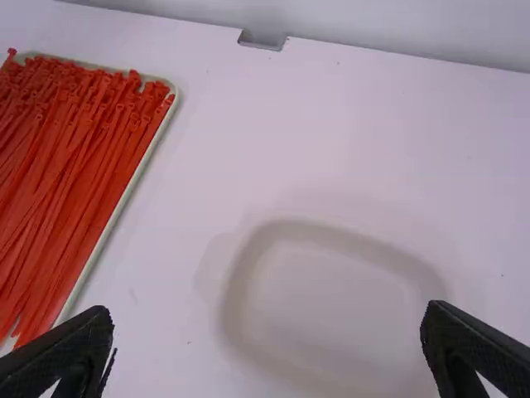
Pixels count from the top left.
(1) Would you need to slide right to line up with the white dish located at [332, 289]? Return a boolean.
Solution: True
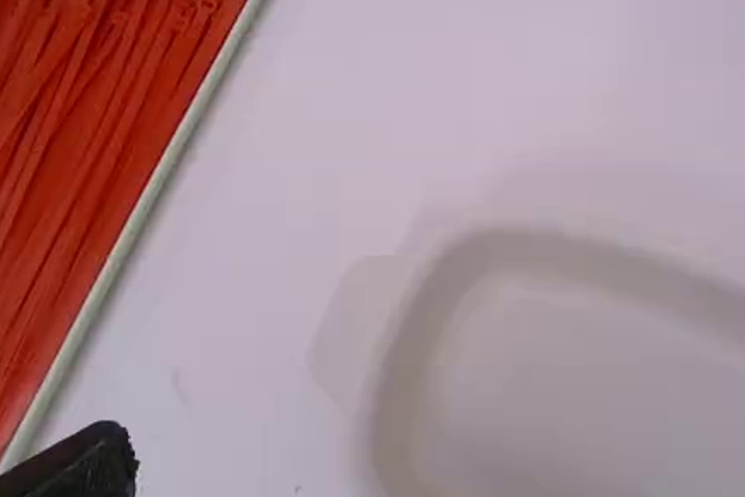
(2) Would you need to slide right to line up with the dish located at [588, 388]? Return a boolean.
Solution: True
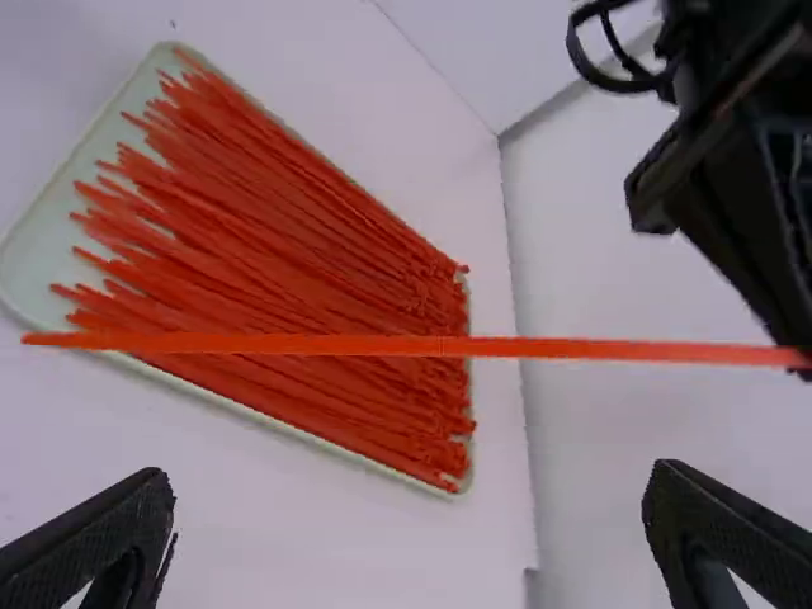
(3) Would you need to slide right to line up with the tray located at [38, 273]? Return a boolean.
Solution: False
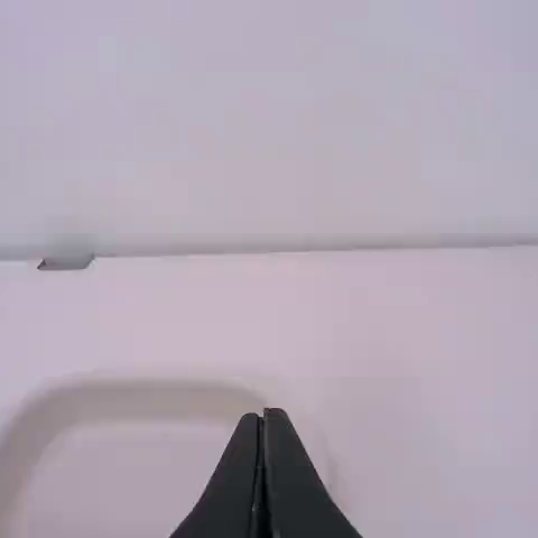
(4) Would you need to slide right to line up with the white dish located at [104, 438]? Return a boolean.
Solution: False
